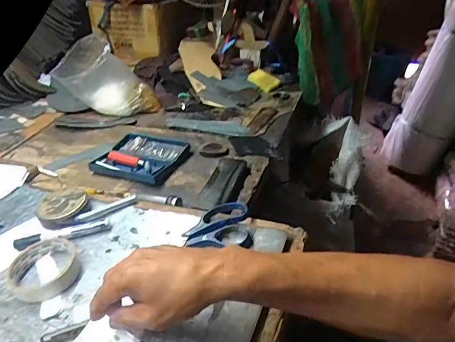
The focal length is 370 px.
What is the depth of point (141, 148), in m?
0.71
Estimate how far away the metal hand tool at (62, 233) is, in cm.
52.4
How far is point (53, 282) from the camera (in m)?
0.46
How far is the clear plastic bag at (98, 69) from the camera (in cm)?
90.5
